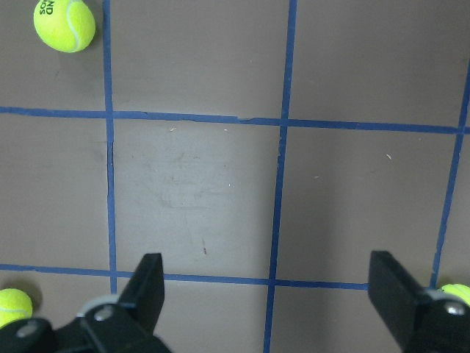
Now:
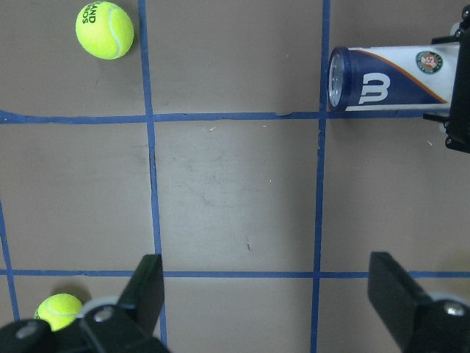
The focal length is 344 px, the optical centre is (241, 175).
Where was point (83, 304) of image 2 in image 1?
[33, 301]
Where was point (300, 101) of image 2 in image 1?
[262, 106]
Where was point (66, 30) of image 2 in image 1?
[27, 19]
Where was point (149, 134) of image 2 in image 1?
[108, 130]
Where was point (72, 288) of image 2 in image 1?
[22, 283]
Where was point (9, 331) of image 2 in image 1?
on the gripper
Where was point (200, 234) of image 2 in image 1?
[156, 235]
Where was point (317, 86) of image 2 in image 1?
[280, 93]
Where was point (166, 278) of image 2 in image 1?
[122, 278]
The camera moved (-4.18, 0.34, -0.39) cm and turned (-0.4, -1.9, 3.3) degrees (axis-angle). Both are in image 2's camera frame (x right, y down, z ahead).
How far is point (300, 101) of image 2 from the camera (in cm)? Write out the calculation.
Same point in image 1: (262, 106)
Lens distortion: small
Without the rotation = (262, 106) rotated by (0.4, 1.9, -3.3) degrees = (269, 102)
Disparity in x = 269 - 300 = -31 px
Pixels from centre = 269 - 241 = 28 px
Depth = (focal length * move right - pixels from centre * move ahead) / disparity = (344 * (-4.18) - 28 * (-0.39)) / (-31) = (-1437.92 - (-10.92)) / (-31) = -1427 / (-31) = 46.0 cm
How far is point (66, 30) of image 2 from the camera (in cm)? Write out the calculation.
Same point in image 1: (27, 19)
Lens distortion: small
Without the rotation = (27, 19) rotated by (0.4, 1.9, -3.3) degrees = (33, 31)
Disparity in x = 33 - 66 = -33 px
Pixels from centre = 33 - 241 = -208 px
Depth = (focal length * move right - pixels from centre * move ahead) / disparity = (344 * (-4.18) - (-208) * (-0.39)) / (-33) = (-1437.92 - 81.12) / (-33) = -1519.04 / (-33) = 46.0 cm
